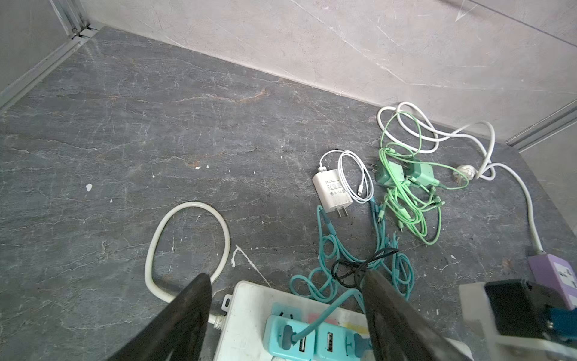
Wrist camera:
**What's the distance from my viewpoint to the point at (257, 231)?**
about 0.285 m

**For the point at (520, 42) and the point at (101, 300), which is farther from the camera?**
the point at (520, 42)

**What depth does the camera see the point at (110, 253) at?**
about 0.231 m

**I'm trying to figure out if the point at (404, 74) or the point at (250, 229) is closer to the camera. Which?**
the point at (250, 229)

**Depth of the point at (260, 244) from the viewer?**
about 0.279 m

